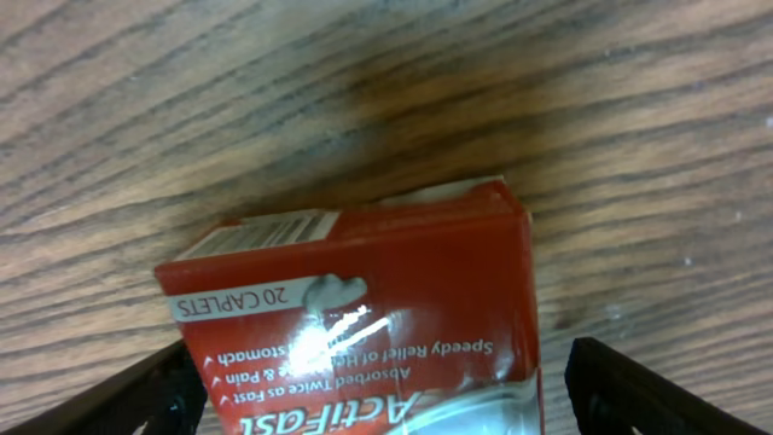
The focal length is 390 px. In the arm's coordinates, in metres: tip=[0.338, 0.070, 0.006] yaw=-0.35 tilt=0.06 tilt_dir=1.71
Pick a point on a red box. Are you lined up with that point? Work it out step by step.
Red box: at (355, 312)
Spot straight below the gripper: (382, 359)
Error right in the picture ~ -0.005 m
Error up in the picture ~ 0.024 m
Picture right, in the arm's axes = (cos(yaw), sin(yaw)) = (cos(-0.35), sin(-0.35)) = (0.939, -0.343)
Picture up, in the arm's axes = (-sin(yaw), cos(yaw)) = (0.343, 0.939)
Move = error right * picture right + error up * picture up = -0.005 * (0.939, -0.343) + 0.024 * (0.343, 0.939) = (0.004, 0.024) m
Goal = tip + move = (0.338, 0.070) + (0.004, 0.024) = (0.342, 0.094) m
Distance to move = sqrt(0.004**2 + 0.024**2) = 0.024 m
Lined up (within 0.02 m)? 0.024 >= 0.02, so no
